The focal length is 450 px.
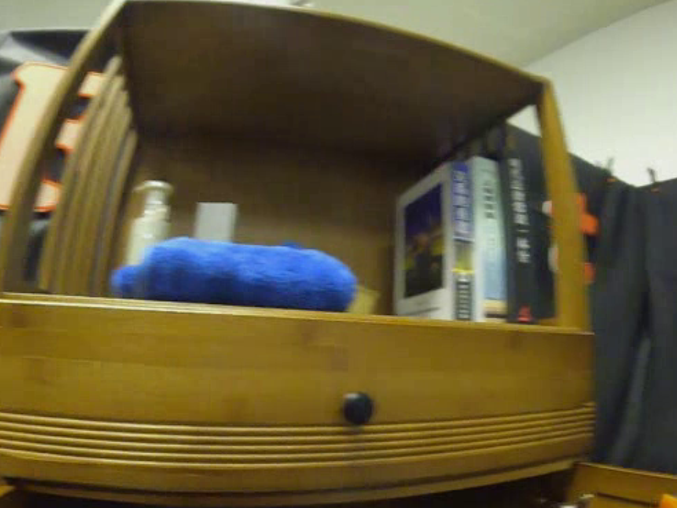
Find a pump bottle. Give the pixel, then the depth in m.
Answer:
(149, 222), 0.514 m

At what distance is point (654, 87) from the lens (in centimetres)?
118.4

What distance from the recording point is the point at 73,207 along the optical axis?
419 mm

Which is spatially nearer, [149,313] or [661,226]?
[149,313]

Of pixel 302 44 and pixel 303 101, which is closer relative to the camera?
pixel 302 44

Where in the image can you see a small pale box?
[216,222]

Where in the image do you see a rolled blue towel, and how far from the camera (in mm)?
(234, 277), 316 mm

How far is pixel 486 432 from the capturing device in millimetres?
304

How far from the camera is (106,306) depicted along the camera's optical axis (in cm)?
25.1

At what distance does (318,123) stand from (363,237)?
8.59 inches

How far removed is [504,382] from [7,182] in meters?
0.738

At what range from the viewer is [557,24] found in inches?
65.19

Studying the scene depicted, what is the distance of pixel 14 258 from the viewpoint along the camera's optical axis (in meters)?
0.269

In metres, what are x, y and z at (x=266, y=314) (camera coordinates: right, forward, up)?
(-0.047, 0.281, -0.044)

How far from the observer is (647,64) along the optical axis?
124.3 cm

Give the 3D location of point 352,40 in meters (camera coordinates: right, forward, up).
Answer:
(0.013, 0.471, 0.292)

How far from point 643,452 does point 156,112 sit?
112.9cm

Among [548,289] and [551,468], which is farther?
[548,289]

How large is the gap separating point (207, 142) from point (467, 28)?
1741 millimetres

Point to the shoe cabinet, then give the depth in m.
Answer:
[288, 379], 0.273 m

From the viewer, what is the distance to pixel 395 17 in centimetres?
179.6
